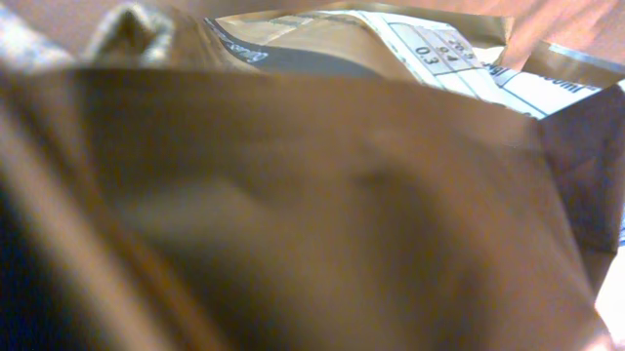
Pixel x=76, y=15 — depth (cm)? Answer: 22.3 centimeters or so.
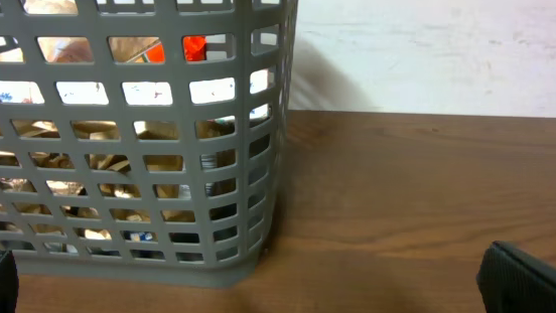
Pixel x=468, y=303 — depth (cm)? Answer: 26.9 centimeters or so.
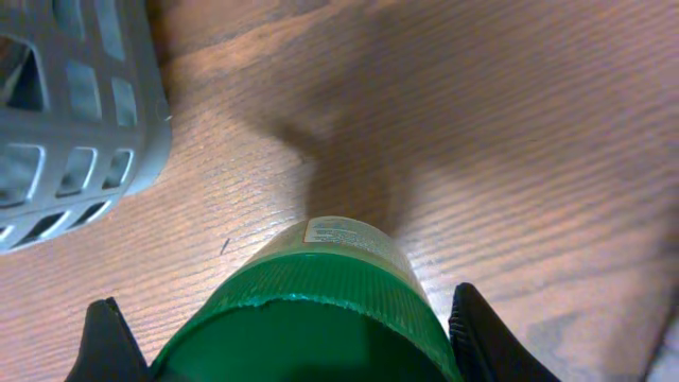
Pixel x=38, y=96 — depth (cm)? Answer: 10.6 centimeters or so.
